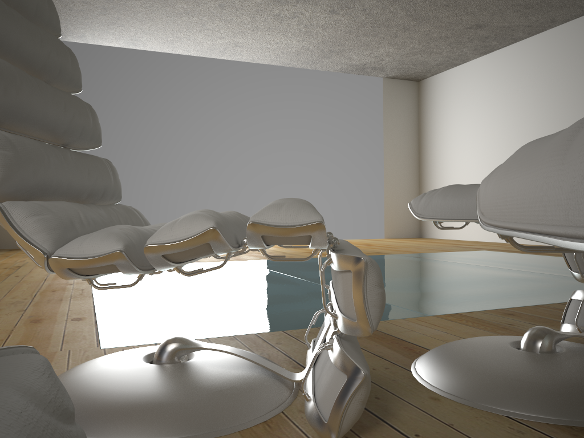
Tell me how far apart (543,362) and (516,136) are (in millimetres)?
5695

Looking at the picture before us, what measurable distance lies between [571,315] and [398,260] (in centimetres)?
257

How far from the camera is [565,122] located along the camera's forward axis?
18.1ft

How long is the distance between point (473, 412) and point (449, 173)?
6.68m

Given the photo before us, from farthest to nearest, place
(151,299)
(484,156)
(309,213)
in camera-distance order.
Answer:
(484,156)
(151,299)
(309,213)

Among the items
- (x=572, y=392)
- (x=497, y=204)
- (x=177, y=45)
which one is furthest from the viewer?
(x=177, y=45)

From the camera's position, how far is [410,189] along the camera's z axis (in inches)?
309

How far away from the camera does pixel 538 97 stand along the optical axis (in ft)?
19.3

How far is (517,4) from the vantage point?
16.5 feet

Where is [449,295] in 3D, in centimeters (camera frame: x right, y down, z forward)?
(70, 41, 226)

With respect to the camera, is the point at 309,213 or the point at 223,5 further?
the point at 223,5

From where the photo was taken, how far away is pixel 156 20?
538cm

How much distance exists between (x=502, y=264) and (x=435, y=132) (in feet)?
14.1

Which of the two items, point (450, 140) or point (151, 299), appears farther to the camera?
point (450, 140)

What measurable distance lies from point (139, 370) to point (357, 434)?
44 cm

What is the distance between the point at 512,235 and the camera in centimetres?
39

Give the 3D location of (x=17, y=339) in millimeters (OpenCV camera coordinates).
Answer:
(-819, 404, 1511)

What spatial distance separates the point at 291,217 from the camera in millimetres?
797

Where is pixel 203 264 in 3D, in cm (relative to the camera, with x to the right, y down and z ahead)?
(-66, 45, 374)

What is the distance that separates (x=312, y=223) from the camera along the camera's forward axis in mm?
783

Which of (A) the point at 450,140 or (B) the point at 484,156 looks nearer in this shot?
(B) the point at 484,156

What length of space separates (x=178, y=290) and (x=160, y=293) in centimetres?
11

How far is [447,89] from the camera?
24.0 ft
